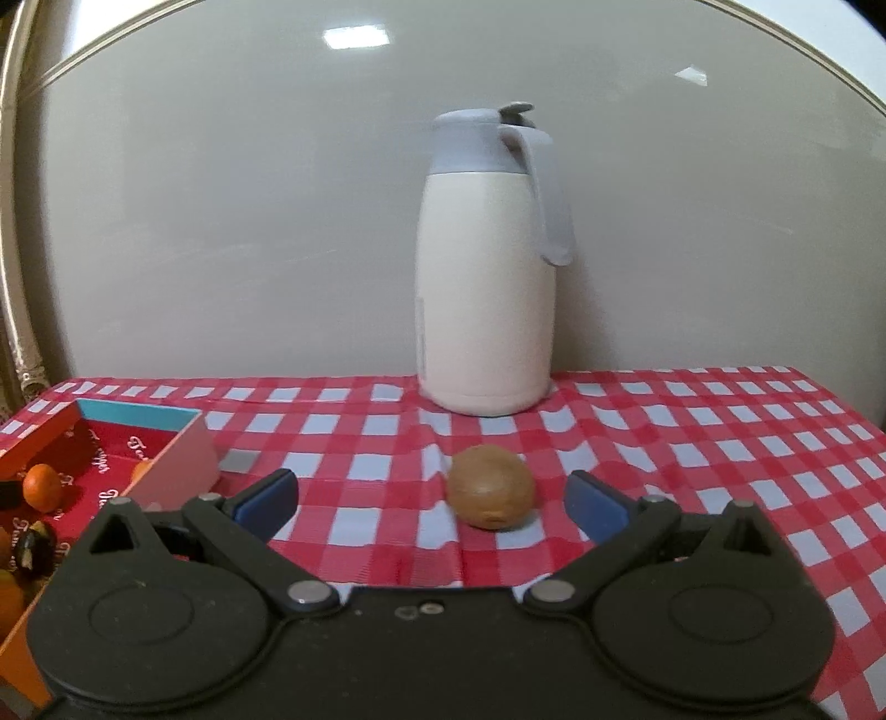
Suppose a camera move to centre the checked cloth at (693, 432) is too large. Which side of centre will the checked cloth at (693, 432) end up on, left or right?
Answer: left
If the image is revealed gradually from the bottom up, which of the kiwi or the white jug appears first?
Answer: the kiwi
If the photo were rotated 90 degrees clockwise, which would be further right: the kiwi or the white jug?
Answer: the white jug
